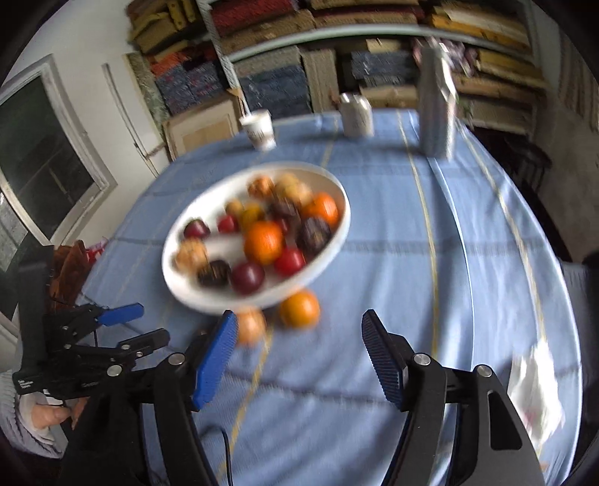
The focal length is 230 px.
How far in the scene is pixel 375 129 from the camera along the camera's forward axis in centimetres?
45.1

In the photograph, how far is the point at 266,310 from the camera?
0.234 meters

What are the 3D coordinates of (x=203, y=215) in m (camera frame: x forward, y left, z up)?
(0.344, 0.158, 0.064)

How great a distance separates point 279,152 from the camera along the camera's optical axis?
0.468 meters

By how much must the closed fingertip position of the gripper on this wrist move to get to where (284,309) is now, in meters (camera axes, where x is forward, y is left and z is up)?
(0.068, 0.016, -0.011)

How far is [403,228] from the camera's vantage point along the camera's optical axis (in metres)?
0.258

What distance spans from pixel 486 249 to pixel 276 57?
1.354 metres

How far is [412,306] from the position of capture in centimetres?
19.7

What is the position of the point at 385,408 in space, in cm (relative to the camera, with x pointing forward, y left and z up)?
(14.7, -6.8, -12.4)

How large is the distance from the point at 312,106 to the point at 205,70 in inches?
29.73

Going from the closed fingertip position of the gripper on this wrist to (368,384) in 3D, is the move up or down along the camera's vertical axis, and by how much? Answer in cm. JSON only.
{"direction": "down", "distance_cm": 7.1}

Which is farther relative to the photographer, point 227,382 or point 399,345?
point 227,382

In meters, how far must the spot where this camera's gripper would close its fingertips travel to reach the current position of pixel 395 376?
0.068

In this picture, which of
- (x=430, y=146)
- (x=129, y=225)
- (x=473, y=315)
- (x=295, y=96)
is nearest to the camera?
(x=473, y=315)

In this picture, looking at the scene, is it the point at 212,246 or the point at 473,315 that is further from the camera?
the point at 212,246

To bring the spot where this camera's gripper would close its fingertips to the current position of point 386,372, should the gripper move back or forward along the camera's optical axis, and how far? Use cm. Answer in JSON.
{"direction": "back", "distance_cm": 5.0}

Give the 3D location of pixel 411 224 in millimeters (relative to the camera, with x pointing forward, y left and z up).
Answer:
(258, -135, 37)

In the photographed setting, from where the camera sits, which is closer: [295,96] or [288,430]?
[288,430]

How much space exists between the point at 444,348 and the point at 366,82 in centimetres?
128.4

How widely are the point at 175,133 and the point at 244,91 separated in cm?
56.4

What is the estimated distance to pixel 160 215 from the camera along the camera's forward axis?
1.426 feet

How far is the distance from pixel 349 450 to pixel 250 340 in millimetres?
131

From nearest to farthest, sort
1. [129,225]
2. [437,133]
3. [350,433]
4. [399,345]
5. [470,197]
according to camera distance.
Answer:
1. [399,345]
2. [350,433]
3. [470,197]
4. [437,133]
5. [129,225]

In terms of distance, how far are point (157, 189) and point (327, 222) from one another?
21.35 inches

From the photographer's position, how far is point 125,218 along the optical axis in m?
0.478

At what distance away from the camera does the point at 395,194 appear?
0.978ft

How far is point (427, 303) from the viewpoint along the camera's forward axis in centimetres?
19.4
